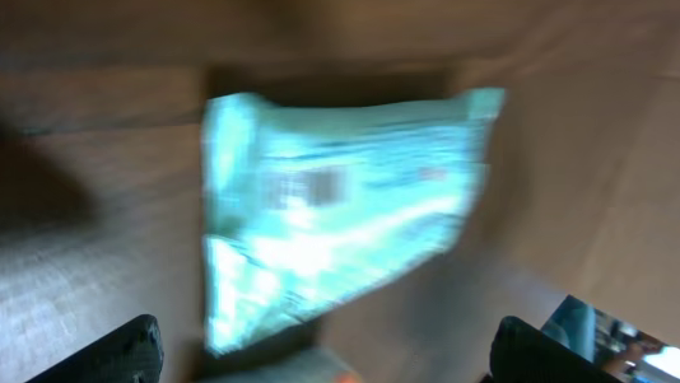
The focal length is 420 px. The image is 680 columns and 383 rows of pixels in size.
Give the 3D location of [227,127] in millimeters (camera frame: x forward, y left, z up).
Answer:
(105, 29, 16)

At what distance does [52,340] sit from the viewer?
0.321ft

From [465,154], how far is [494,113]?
7.9 centimetres

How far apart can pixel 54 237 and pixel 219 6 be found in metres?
0.06

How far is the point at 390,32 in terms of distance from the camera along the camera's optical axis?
0.465 ft

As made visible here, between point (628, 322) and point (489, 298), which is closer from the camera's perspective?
point (489, 298)

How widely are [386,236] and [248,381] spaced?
0.07 meters

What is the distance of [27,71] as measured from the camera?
0.07m

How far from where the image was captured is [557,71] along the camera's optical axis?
273 mm

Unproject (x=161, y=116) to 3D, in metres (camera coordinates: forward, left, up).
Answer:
(0.095, 0.042, 0.018)

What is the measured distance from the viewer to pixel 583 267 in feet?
2.45

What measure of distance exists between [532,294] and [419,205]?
449 mm

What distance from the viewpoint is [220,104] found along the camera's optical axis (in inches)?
4.08

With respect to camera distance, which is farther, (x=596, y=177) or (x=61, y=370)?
(x=596, y=177)

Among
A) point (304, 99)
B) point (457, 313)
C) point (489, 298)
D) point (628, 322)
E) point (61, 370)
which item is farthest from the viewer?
point (628, 322)

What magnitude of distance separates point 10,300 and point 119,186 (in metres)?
0.03

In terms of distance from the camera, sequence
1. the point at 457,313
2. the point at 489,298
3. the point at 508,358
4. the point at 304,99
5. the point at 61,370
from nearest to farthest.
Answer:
the point at 61,370, the point at 508,358, the point at 304,99, the point at 457,313, the point at 489,298

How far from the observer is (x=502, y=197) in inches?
11.65

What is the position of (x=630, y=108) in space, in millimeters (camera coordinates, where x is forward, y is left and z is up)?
(507, -350, 100)

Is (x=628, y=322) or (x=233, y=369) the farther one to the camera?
(x=628, y=322)

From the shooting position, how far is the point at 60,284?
9.3cm

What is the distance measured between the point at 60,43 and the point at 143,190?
37mm

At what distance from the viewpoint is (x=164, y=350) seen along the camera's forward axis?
0.12m
